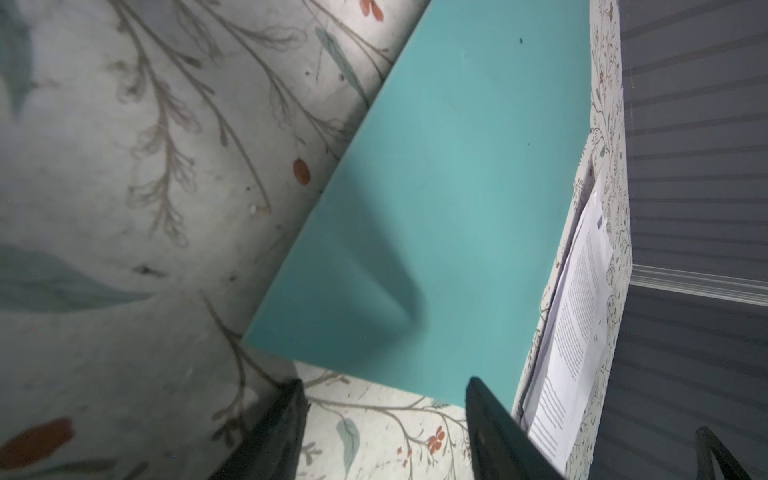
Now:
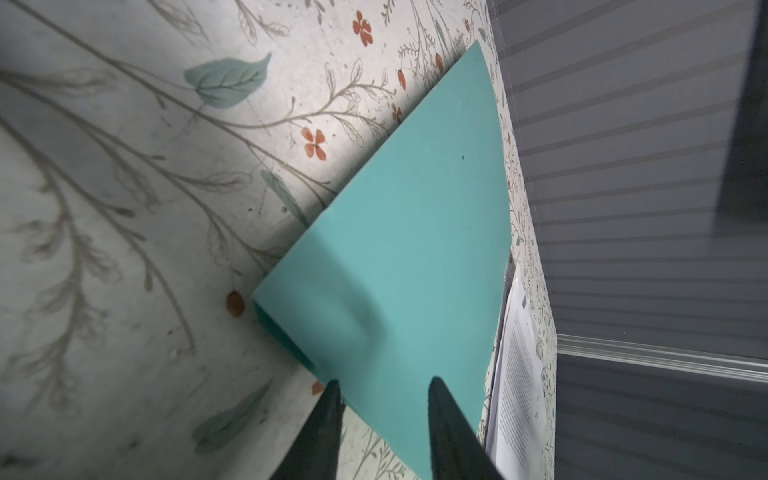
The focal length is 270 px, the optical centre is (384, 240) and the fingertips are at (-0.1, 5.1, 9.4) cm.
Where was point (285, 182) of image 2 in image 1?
[340, 45]
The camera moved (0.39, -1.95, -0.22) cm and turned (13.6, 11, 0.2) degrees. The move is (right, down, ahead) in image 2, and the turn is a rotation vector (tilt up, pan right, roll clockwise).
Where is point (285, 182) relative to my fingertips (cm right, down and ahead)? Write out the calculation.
Same point in image 1: (340, 45)
Lens distortion: small, but non-square pixels can throw off triangulation
Estimated depth ≈ 10.5 cm
Right of the camera ≈ -3.9 cm
Down from the camera ≈ -2.1 cm
Offset = (right, down, depth) - fingertips = (-3.9, -2.1, 10.5) - (-0.1, 5.1, 9.4) = (-3.8, -7.2, 1.1) cm
Between the fingers? no
